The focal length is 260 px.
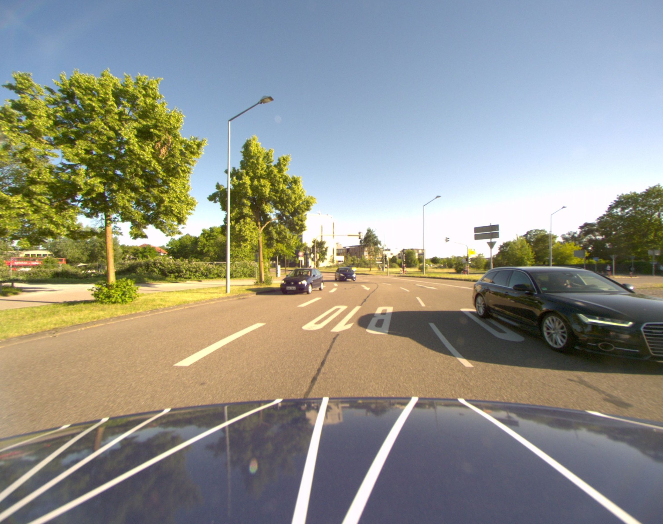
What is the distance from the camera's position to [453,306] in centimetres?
1033

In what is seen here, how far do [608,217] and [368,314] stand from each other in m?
93.6

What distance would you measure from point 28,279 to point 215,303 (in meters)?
21.2

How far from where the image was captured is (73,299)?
460 inches

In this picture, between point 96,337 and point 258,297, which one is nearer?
point 96,337

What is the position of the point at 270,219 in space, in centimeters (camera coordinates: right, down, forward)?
(-520, -361, 2241)

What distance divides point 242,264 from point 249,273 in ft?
4.33

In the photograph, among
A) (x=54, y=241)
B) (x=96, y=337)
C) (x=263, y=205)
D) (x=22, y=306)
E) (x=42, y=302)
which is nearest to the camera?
(x=96, y=337)

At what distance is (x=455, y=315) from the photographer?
8.54 meters

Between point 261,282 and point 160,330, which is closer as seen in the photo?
point 160,330

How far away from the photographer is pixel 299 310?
32.0 ft

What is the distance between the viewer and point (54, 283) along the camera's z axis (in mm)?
19386

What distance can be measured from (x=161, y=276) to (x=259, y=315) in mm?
22049

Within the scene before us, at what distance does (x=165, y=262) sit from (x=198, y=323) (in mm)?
22597

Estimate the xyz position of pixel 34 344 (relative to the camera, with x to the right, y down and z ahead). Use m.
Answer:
(-6.47, 1.79, 5.59)

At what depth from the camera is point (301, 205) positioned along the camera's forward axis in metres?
20.9

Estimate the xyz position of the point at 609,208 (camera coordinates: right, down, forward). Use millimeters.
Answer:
(70064, -13333, 68180)

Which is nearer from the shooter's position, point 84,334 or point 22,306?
point 84,334

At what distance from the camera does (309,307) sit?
10.6 metres

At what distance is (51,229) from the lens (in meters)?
7.79

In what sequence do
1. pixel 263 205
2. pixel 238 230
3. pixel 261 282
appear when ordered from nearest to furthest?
1. pixel 238 230
2. pixel 261 282
3. pixel 263 205

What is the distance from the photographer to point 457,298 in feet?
42.3

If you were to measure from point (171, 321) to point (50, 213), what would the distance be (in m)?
4.74
